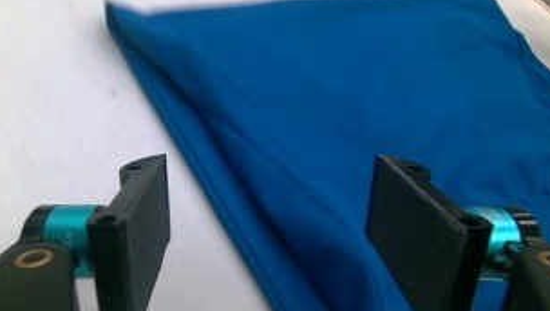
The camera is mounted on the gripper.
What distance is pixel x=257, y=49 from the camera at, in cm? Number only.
22.7
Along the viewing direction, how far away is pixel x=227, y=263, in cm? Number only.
14.6
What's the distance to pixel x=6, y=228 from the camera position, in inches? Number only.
4.8
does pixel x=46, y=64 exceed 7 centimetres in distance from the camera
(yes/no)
yes
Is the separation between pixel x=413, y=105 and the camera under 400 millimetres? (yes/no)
yes
